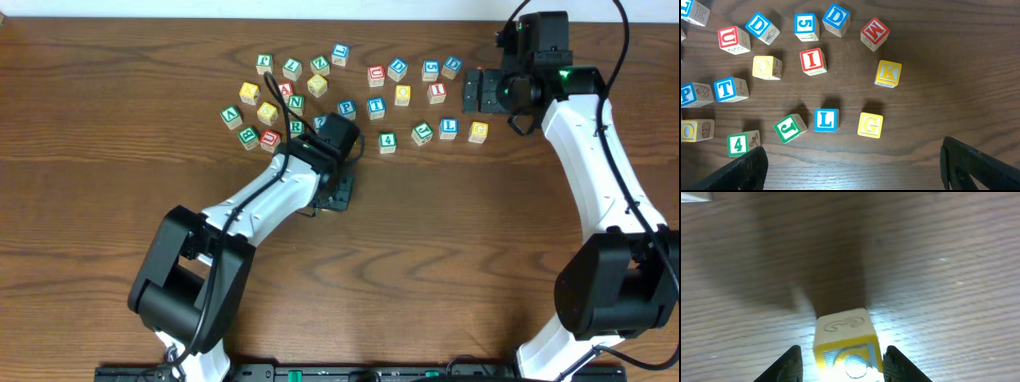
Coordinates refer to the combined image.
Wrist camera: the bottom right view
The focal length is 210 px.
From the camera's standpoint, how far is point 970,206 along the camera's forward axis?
0.355 ft

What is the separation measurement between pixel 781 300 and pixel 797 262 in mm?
23

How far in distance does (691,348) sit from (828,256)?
0.10 meters

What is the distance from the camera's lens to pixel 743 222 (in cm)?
10.0

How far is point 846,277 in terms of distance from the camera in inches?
4.42

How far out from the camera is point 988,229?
112 mm

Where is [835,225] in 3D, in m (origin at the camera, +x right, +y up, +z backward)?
(-0.008, 0.031, -0.104)

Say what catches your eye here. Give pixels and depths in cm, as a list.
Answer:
- yellow cube (848, 354): 8.9 cm

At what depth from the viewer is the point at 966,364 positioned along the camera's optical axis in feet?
0.44

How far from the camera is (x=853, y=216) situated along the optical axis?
10.4 centimetres

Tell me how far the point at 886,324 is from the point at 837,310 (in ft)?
0.10

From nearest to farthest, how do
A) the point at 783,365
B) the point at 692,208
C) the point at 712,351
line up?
the point at 783,365 < the point at 692,208 < the point at 712,351

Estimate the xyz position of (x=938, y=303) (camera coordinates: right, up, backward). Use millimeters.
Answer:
(51, -9, -121)

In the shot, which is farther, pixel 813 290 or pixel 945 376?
pixel 945 376

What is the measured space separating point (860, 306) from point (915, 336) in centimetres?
3.9

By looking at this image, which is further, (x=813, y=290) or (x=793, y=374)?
(x=813, y=290)

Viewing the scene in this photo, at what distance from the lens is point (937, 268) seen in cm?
11.6

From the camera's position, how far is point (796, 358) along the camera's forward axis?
85mm
